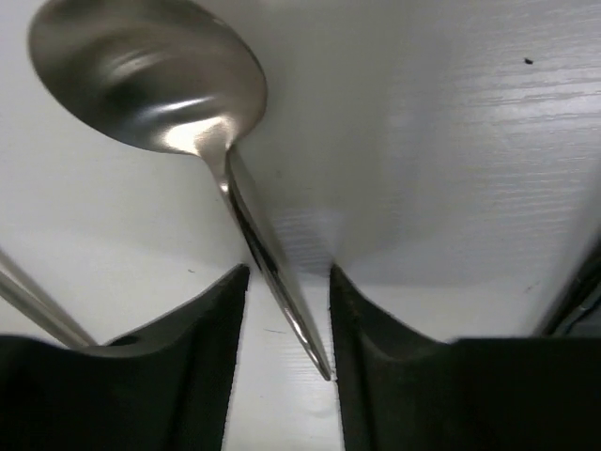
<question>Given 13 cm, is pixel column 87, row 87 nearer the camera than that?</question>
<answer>Yes.</answer>
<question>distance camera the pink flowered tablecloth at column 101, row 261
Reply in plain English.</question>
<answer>No pink flowered tablecloth in view, so I can't say.</answer>
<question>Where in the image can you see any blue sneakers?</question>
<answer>I don't see any blue sneakers in this image.</answer>
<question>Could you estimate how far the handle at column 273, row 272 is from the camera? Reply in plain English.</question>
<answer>In camera coordinates, the handle at column 273, row 272 has a depth of 15.0 cm.</answer>
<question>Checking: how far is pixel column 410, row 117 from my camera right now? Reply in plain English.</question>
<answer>The estimated depth of pixel column 410, row 117 from the camera is 10.0 cm.</answer>
